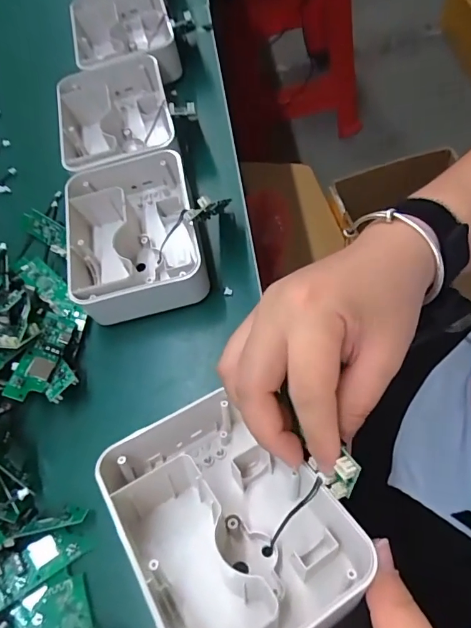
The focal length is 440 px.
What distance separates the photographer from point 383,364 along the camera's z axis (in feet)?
0.73

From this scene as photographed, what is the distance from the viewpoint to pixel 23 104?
0.46 metres

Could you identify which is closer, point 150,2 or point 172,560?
point 172,560

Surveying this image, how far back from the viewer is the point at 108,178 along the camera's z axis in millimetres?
376

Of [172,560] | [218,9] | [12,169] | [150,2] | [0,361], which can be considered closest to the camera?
[172,560]

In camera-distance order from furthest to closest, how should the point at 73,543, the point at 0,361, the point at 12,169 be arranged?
the point at 12,169 → the point at 0,361 → the point at 73,543

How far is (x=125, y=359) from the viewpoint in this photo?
1.100ft

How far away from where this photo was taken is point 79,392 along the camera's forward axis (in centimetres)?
33.5

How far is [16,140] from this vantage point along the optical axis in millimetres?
449

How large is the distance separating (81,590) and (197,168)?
347 millimetres

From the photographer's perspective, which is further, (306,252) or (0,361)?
(306,252)

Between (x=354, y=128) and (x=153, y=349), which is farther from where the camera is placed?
(x=354, y=128)

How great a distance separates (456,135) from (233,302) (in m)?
1.25

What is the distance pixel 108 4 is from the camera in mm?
479

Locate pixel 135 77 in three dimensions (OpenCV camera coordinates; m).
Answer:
(-0.098, -0.230, 0.430)

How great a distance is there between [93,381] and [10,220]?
18.3 centimetres

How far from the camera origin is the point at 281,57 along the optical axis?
1.40m

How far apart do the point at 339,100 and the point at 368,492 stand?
3.787 feet

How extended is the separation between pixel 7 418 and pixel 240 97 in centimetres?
110.4

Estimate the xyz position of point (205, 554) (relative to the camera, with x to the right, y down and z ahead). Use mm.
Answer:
(-16, 130, 237)

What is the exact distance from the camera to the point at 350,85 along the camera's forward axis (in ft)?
4.00

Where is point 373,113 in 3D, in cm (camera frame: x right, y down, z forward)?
(39.8, -57.6, 126.9)

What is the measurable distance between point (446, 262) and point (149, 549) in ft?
0.75
